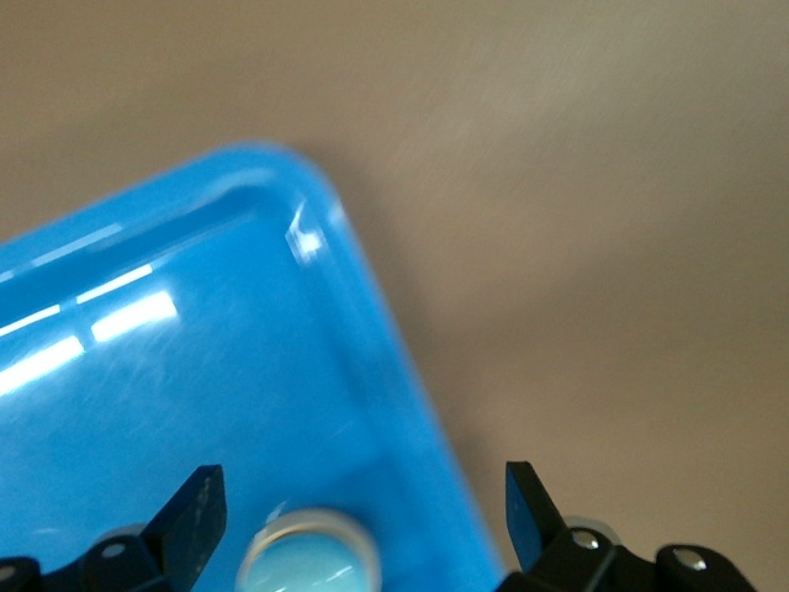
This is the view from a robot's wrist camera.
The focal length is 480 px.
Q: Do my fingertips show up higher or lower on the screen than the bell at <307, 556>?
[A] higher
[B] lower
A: A
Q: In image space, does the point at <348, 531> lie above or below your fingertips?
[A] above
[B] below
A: B
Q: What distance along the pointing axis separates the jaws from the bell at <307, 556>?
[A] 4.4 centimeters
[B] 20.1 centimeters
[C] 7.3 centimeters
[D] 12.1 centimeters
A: A
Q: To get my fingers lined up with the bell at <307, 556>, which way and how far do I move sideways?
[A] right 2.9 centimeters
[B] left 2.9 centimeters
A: B
